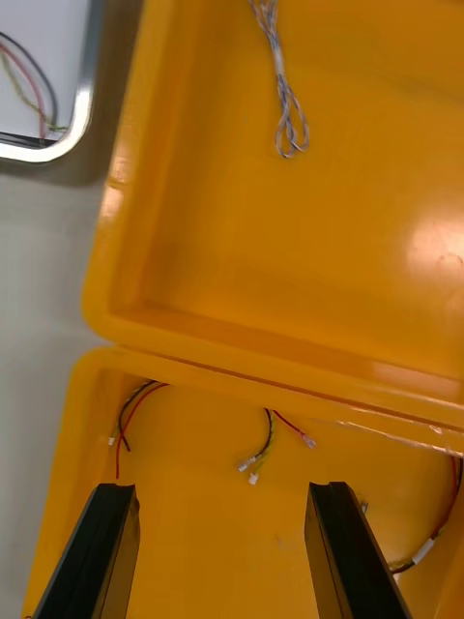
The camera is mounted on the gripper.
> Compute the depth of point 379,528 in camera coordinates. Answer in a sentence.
Seen from the camera, point 379,528 lies at a depth of 0.311 m.
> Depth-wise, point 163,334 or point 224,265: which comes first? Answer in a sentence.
Of point 163,334 and point 224,265, the camera is closer to point 163,334.
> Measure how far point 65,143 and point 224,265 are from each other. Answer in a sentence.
The distance of point 65,143 from point 224,265 is about 0.145 m.
